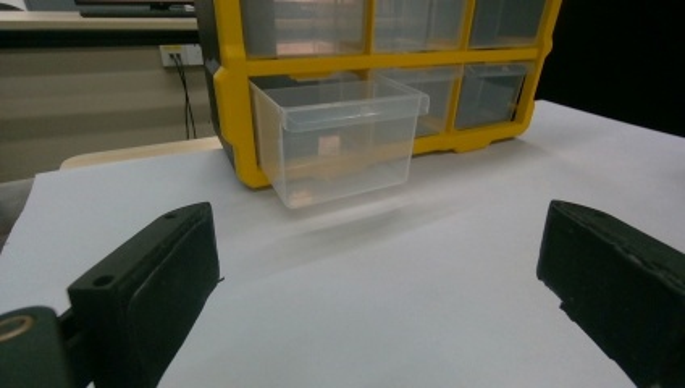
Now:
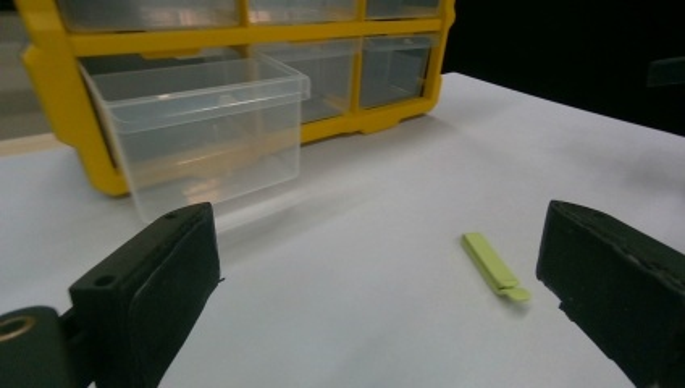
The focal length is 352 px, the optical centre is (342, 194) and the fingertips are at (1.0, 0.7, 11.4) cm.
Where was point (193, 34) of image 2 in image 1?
[329, 60]
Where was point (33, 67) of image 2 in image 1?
[221, 83]
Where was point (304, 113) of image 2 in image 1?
[417, 127]
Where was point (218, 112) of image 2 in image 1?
[358, 120]
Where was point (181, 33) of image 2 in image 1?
[321, 59]
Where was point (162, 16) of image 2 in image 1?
[307, 46]
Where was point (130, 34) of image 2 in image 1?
[286, 60]
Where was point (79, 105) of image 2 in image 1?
[245, 114]
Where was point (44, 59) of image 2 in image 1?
[229, 77]
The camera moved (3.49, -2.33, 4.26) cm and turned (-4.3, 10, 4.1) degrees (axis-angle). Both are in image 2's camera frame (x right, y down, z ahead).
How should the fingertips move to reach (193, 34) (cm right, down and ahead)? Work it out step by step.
Same point in image 1: (329, 60)
Lens distortion: small
Corrected for the turn = (329, 60) rotated by (4.3, -10, -4.1) degrees = (254, 29)
Disparity in x = 254 - 193 = 61 px
Pixels from centre = 254 - 342 = -88 px
Depth = (focal length * move right - pixels from centre * move ahead) / disparity = (352 * 3.49 - (-88) * 4.26) / 61 = (1228.48 - (-374.88)) / 61 = 1603.36 / 61 = 26.3 cm
Right of the camera ≈ -11.3 cm
Down from the camera ≈ -12.0 cm
Offset = (right, down, depth) - fingertips = (-11.3, -12.0, 26.3) - (1.0, 0.7, 11.4) = (-12.3, -12.7, 14.9) cm
Is that point where the fingertips would close? no
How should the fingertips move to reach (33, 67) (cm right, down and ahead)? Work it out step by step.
Same point in image 1: (221, 83)
Lens distortion: small
Corrected for the turn = (221, 83) rotated by (4.3, -10, -4.1) degrees = (133, 55)
Disparity in x = 133 - 33 = 100 px
Pixels from centre = 133 - 342 = -209 px
Depth = (focal length * move right - pixels from centre * move ahead) / disparity = (352 * 3.49 - (-209) * 4.26) / 100 = (1228.48 - (-890.34)) / 100 = 2118.82 / 100 = 21.2 cm
Right of the camera ≈ -18.9 cm
Down from the camera ≈ -7.7 cm
Offset = (right, down, depth) - fingertips = (-18.9, -7.7, 21.2) - (1.0, 0.7, 11.4) = (-19.9, -8.4, 9.8) cm
Is that point where the fingertips would close? no
